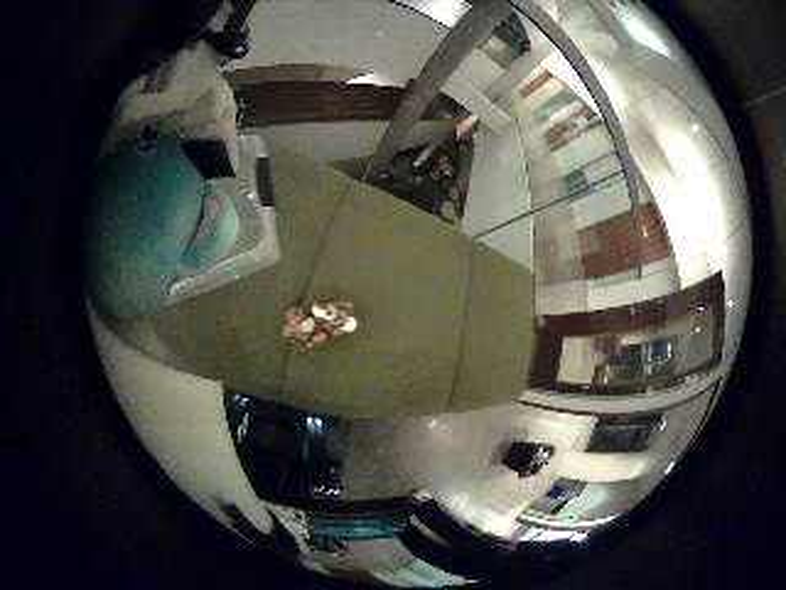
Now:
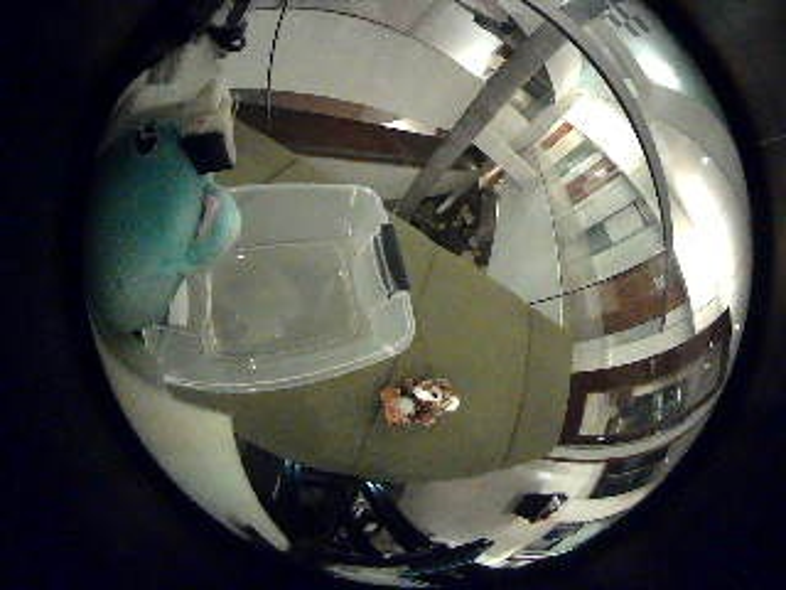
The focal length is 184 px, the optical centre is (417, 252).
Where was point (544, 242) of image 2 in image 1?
[517, 187]
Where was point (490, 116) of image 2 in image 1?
[454, 64]
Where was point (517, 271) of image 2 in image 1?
[488, 215]
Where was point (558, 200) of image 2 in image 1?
[535, 147]
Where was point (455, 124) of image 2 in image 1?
[418, 74]
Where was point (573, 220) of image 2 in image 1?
[550, 165]
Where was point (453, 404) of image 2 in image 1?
[349, 324]
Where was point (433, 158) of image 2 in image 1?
[399, 110]
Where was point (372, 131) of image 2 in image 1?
[334, 89]
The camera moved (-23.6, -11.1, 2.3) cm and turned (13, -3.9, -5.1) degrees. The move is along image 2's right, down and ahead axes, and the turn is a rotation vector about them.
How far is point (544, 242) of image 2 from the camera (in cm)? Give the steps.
In image 1: (517, 187)
Lens distortion: too large to triangulate
Estimated depth ≈ 292.6 cm
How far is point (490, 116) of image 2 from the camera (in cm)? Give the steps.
In image 1: (454, 64)
Lens distortion: too large to triangulate
Estimated depth ≈ 343.1 cm
